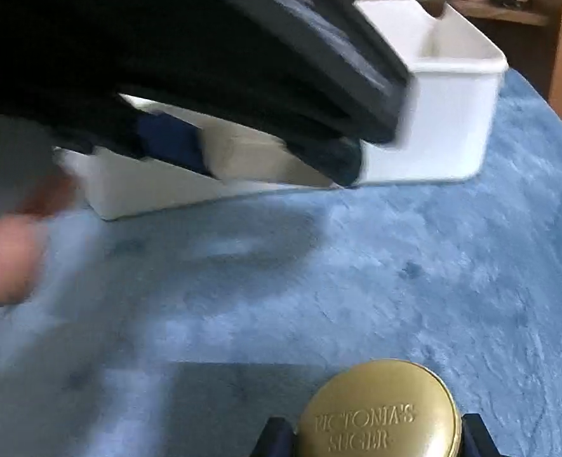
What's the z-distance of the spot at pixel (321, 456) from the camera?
Maybe 9.3 centimeters.
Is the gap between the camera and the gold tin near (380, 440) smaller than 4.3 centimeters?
Nope.
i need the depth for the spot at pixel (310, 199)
About 24.7 centimeters from the camera.
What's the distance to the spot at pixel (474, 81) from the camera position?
The depth is 18.0 centimeters.
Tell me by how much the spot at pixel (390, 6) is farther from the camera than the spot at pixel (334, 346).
The spot at pixel (390, 6) is 19.4 centimeters farther back.
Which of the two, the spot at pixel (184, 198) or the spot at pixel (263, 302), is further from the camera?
The spot at pixel (184, 198), by depth.
